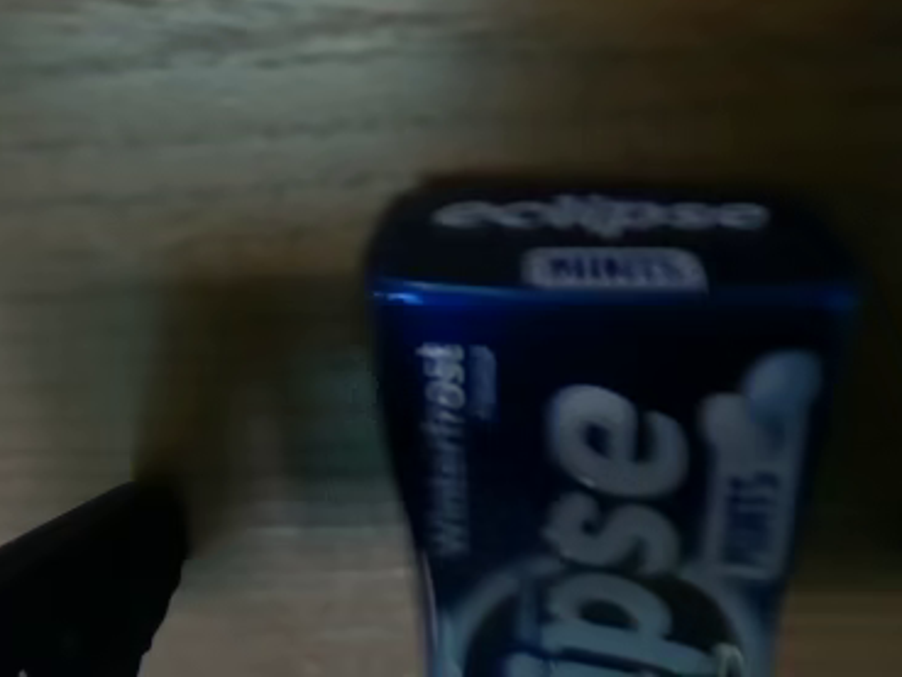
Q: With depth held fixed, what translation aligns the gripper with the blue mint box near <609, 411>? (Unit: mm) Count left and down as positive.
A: [-5, -30]
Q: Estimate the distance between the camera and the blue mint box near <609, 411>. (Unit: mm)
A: 67
